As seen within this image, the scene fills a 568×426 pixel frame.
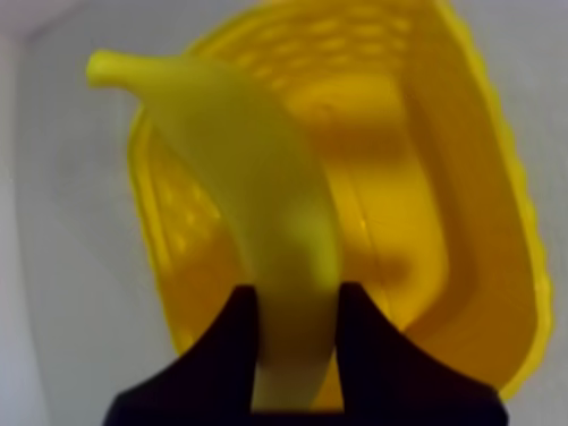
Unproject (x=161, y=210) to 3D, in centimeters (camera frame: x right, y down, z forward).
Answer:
(-7.0, -0.2, 24.5)

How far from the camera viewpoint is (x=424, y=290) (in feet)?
0.925

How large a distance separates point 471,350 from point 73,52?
0.442 m

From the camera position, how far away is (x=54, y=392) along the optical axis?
411 mm

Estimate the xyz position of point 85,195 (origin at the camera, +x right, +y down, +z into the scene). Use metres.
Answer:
(-0.188, -0.017, 0.387)

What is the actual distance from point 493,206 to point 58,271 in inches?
15.49

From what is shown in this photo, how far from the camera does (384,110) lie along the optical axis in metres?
0.286

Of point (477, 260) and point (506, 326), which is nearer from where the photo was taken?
point (506, 326)

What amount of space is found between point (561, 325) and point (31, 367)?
0.528m

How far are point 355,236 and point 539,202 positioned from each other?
131 millimetres

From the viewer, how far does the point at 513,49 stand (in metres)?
0.269

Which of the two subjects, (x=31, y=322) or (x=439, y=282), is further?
(x=31, y=322)

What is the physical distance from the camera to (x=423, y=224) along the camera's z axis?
0.282 metres

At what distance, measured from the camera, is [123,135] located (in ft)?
1.216

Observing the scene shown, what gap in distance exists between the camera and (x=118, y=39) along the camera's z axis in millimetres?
376

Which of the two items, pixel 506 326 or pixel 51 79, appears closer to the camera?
pixel 506 326

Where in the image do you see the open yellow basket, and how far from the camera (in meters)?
(455, 227), 0.271 meters

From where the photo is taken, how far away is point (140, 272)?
0.363m

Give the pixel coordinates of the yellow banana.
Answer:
(248,170)
